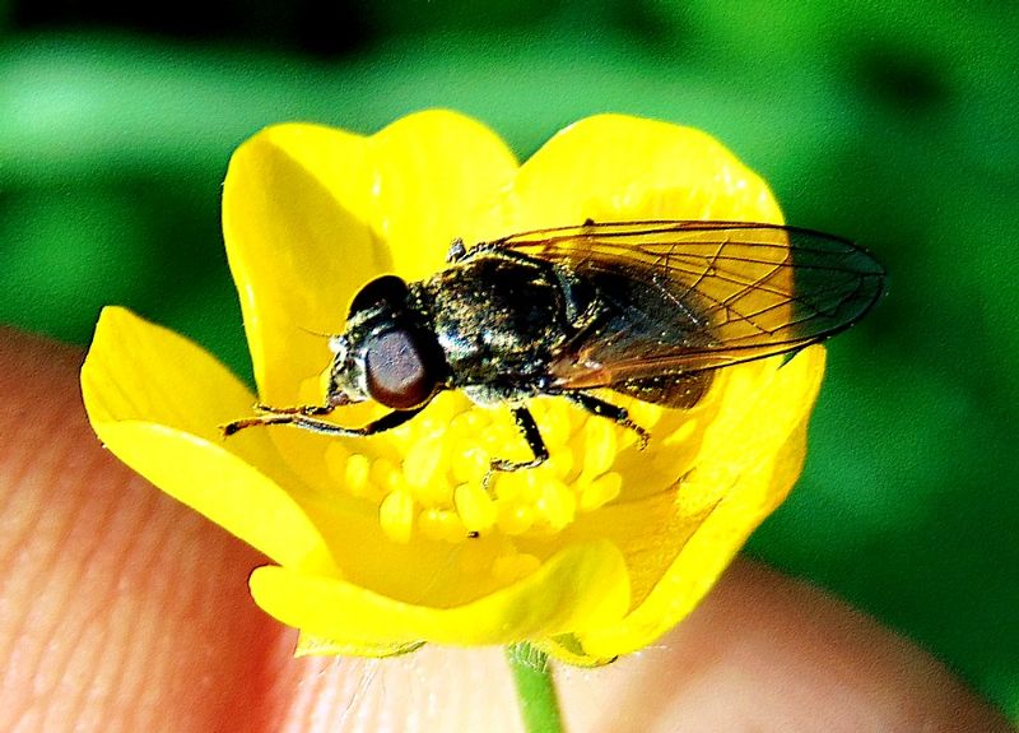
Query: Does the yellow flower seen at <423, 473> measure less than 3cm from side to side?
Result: Yes.
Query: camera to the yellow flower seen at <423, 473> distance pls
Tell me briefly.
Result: About 4cm.
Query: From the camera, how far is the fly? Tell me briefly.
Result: Maybe 4cm.
